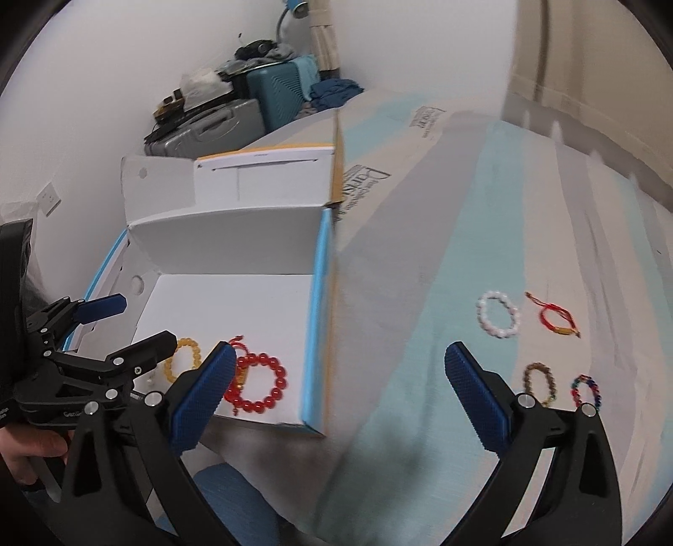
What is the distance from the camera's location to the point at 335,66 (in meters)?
0.953

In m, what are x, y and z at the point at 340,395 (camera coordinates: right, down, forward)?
(-0.003, 0.135, 0.263)

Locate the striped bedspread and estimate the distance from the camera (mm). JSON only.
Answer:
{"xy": [420, 294], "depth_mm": 343}

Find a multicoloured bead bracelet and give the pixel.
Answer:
(586, 390)

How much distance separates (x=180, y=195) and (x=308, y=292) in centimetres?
36.8

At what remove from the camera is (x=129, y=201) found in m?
0.306

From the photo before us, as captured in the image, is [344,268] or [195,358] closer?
[195,358]

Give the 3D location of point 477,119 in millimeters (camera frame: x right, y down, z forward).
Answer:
(535, -619, 800)

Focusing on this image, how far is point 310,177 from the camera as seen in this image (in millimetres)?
495

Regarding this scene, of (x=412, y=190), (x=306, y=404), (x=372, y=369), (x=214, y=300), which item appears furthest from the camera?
(x=412, y=190)

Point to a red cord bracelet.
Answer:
(552, 318)

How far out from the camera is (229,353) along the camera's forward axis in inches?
4.07

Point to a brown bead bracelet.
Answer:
[540, 382]

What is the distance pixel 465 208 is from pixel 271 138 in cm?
69.3

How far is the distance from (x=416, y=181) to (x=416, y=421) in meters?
0.486

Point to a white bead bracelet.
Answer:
(498, 315)

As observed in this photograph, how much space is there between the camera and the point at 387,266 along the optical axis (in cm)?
37.9

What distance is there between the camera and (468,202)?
489mm

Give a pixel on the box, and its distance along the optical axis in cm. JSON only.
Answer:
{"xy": [236, 303], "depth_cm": 35.0}

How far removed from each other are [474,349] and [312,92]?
3.916 ft

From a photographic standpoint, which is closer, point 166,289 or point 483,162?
point 166,289

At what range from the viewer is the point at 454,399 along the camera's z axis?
248mm

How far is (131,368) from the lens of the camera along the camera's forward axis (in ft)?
0.336
